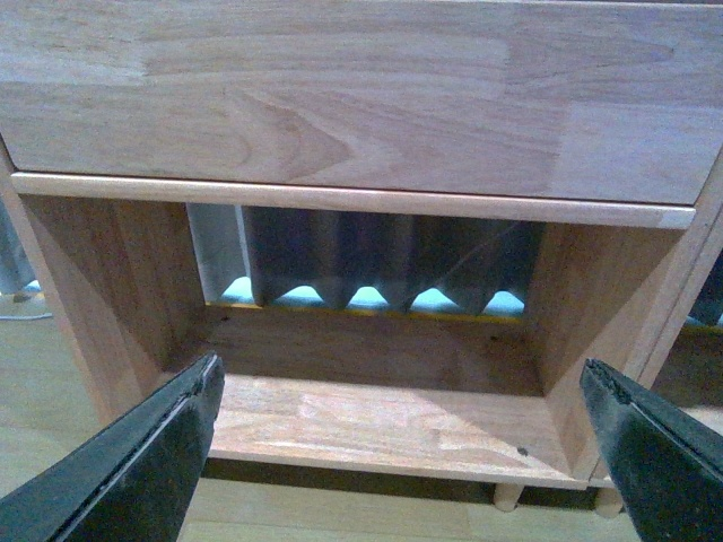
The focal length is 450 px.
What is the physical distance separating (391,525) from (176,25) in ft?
2.106

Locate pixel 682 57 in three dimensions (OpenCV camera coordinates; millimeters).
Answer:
(202, -138, 281)

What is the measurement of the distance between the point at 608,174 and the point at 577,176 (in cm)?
2.1

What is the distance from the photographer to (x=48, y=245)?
402 millimetres

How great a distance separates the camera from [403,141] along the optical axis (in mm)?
325

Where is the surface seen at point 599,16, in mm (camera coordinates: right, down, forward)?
(146, -160, 273)

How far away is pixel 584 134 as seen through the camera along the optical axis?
0.311m

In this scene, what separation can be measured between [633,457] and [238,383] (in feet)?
2.077

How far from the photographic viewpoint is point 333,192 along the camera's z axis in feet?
1.145

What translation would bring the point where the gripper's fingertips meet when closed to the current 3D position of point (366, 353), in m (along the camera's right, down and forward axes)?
(0.000, 0.103, 0.632)

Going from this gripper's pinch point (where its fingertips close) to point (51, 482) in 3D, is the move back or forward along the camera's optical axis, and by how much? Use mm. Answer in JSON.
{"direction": "back", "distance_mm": 38}

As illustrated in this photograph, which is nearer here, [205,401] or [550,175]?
[205,401]

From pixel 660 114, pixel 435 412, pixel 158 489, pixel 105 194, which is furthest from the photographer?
pixel 435 412

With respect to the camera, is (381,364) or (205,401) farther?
(381,364)

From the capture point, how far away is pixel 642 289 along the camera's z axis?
393 millimetres

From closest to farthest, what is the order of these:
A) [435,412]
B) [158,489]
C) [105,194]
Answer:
[158,489] < [105,194] < [435,412]

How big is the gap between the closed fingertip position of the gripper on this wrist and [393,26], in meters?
0.258

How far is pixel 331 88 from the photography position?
30.9cm

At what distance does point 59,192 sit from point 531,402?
608 mm

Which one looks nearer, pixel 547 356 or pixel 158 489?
pixel 158 489

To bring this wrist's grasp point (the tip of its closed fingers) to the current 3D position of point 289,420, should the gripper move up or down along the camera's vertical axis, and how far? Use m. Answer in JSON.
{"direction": "down", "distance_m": 0.170}

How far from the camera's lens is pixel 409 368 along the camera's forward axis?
696 mm

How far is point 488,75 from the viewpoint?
295 millimetres

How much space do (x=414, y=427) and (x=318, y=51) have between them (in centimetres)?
46.7

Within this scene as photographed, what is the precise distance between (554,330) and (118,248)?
55.9 cm

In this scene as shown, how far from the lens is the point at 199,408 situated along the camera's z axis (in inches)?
3.49

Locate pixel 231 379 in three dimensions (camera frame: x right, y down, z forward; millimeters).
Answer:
(-193, 153, 669)
